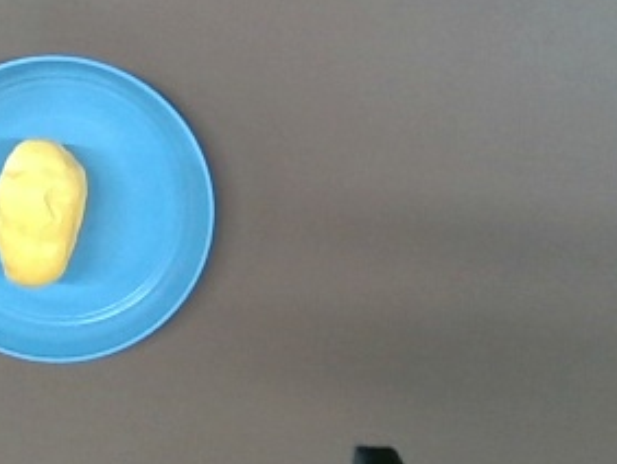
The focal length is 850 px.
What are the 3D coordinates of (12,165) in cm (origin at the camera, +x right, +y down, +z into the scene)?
(-17.4, -3.9, 47.8)

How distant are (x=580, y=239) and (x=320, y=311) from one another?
0.178 m

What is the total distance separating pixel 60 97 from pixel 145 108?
0.180 ft

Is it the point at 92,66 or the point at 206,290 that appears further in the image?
the point at 206,290

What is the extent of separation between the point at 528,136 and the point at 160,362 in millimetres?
284

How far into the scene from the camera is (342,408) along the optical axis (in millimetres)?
601

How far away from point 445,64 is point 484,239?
0.392 ft

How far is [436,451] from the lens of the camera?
619 millimetres

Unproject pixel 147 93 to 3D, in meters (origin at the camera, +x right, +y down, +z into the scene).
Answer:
(-0.099, -0.085, 0.509)

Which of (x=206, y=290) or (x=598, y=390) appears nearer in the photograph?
(x=206, y=290)

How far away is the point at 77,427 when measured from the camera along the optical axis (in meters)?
0.575

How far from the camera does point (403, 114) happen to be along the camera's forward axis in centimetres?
56.0

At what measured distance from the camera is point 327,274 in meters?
0.577

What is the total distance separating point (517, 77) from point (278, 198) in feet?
0.562

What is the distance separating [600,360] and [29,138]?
41.0 centimetres

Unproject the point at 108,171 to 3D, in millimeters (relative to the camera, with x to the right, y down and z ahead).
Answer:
(-128, -38, 532)

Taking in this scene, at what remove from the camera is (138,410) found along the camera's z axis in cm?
57.9

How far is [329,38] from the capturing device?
0.539 metres

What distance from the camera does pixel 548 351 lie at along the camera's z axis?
61.3 centimetres

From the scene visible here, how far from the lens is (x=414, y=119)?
0.561 metres

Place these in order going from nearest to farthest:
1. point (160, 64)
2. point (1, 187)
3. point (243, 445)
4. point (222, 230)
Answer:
point (1, 187) < point (160, 64) < point (222, 230) < point (243, 445)

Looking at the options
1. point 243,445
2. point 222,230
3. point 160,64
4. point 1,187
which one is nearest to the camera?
point 1,187
